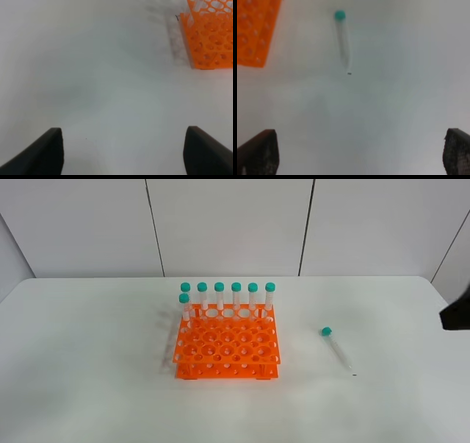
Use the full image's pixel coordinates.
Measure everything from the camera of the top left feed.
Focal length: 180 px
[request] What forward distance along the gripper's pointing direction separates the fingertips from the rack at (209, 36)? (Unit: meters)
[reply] 0.277 m
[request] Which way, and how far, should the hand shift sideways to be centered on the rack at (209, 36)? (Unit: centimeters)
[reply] Right by 18.8 cm
